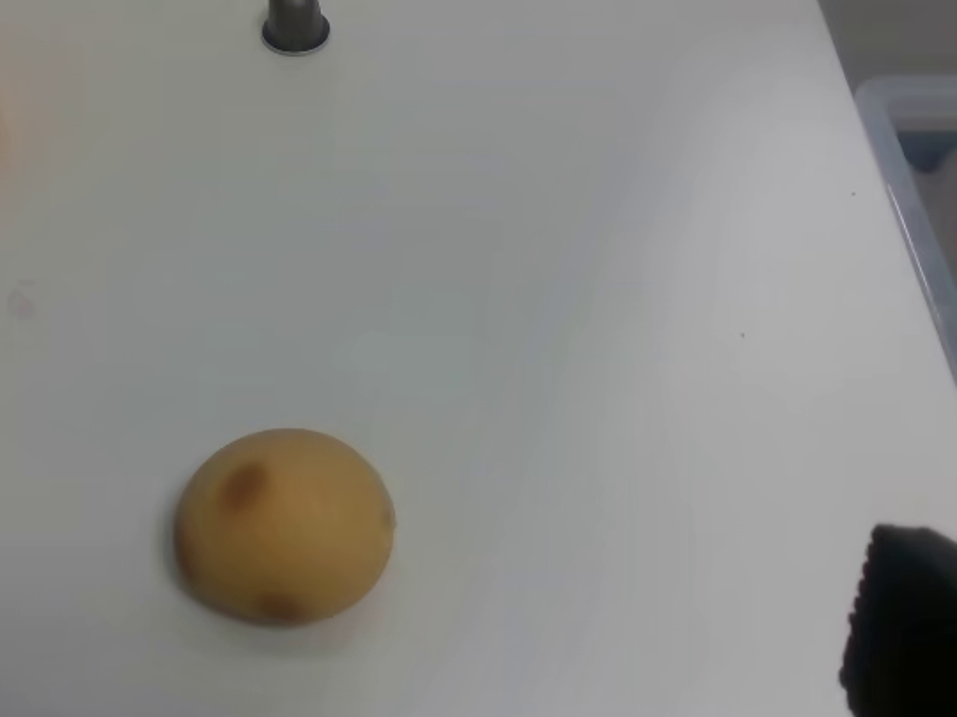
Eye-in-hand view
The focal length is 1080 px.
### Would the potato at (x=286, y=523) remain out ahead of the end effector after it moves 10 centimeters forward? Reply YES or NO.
YES

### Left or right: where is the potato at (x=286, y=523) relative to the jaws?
Left

